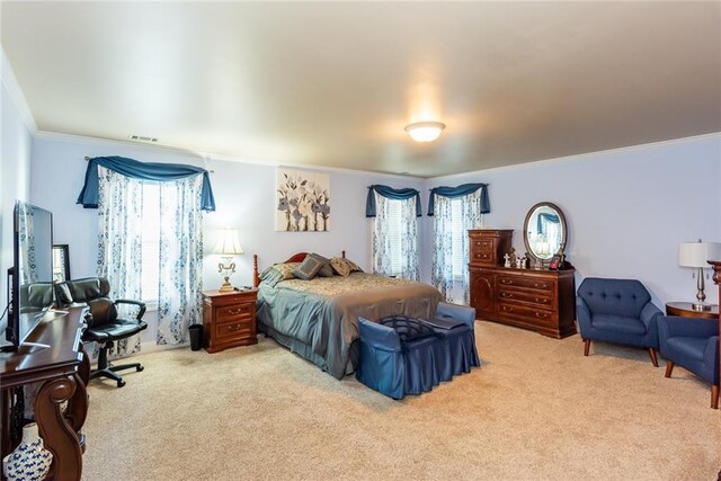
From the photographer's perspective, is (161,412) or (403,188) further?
(403,188)

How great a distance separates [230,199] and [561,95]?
408 cm

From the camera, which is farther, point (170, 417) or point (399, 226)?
point (399, 226)

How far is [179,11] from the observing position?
5.63ft

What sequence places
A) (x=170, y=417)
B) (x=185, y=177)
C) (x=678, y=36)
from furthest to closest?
(x=185, y=177), (x=170, y=417), (x=678, y=36)

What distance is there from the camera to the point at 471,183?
6441 mm

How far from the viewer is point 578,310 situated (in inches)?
166

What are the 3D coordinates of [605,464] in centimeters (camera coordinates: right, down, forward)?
(151, 138, 221)

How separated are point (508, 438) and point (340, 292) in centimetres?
206

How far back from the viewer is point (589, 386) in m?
3.29

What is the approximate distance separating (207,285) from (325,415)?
280 cm

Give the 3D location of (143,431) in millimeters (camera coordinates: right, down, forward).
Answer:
(-1575, 1391, 2607)

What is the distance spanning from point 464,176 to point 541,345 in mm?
3247

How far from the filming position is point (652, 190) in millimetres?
4398

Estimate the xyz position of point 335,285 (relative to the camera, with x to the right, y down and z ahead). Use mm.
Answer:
(-311, 553, 4410)

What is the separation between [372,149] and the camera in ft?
15.0

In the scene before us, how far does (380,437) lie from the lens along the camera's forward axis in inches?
98.7

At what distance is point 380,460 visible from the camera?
89.0 inches

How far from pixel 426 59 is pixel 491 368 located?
120 inches

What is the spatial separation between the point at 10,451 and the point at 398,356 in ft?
8.30

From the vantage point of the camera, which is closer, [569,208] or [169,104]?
[169,104]

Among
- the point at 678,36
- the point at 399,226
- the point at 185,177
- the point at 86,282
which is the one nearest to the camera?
the point at 678,36

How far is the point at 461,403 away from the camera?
2.98 m
